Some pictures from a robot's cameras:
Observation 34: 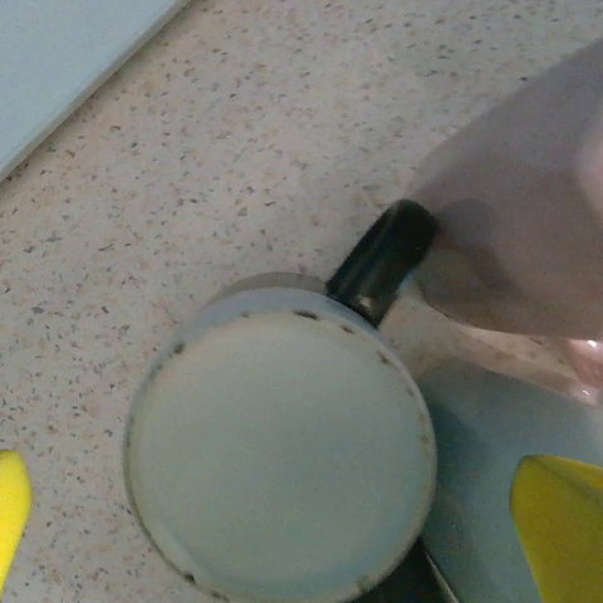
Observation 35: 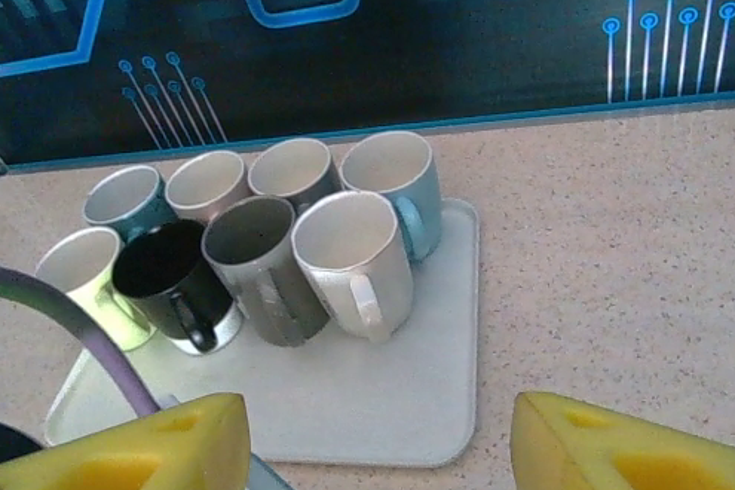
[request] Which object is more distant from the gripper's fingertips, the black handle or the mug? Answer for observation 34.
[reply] the black handle
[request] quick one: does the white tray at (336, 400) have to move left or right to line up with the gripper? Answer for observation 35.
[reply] right
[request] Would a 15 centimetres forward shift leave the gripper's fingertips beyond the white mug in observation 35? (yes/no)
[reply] no
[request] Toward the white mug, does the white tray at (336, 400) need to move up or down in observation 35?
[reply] up
